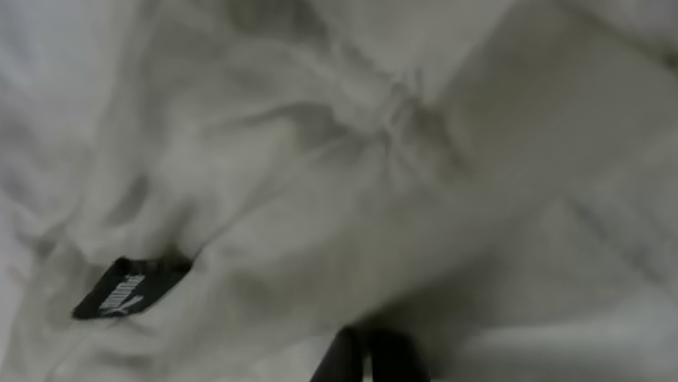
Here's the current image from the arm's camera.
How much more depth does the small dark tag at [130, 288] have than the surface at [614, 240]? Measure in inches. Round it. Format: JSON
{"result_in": 2}
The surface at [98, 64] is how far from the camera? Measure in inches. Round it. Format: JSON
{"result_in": 4}
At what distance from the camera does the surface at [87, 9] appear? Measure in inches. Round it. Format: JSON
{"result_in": 4}
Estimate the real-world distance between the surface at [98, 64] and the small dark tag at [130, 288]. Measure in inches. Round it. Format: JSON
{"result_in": 2}
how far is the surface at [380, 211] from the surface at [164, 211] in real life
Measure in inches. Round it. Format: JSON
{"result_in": 2}
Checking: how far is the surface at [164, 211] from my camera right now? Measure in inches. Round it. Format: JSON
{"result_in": 4}
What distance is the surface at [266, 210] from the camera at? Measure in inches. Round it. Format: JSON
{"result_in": 4}
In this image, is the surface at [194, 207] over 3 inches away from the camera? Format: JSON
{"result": true}
